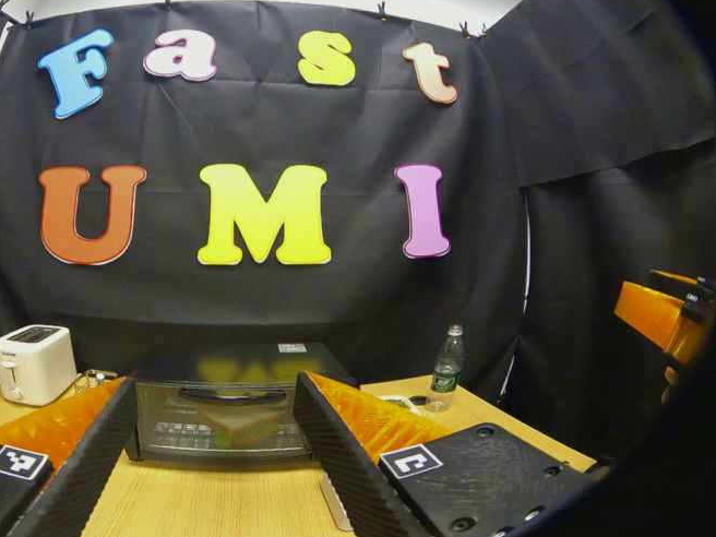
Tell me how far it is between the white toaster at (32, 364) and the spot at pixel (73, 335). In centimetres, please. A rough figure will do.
28
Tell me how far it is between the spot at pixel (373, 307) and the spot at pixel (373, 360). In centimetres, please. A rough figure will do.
18
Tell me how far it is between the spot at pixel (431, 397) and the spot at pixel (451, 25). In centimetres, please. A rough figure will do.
158
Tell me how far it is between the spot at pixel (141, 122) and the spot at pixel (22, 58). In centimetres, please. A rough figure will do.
56
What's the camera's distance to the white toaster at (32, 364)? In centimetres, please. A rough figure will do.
40
